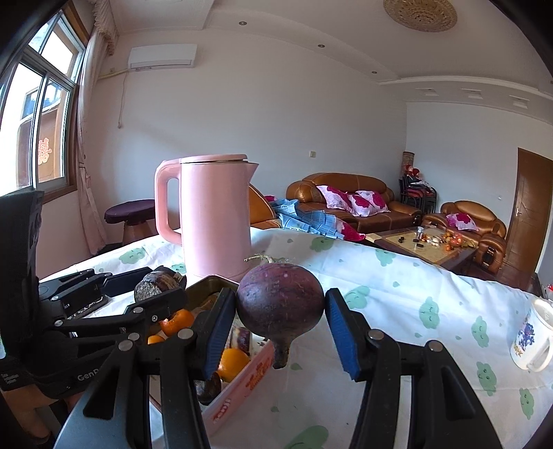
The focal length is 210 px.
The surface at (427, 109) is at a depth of 2.99 meters.
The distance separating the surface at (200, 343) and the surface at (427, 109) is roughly 5.07 meters.
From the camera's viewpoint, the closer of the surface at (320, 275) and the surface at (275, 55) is the surface at (320, 275).
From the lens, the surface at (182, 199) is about 0.34 meters away.
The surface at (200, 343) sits 0.07 meters from the camera.
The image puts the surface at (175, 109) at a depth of 1.83 meters.
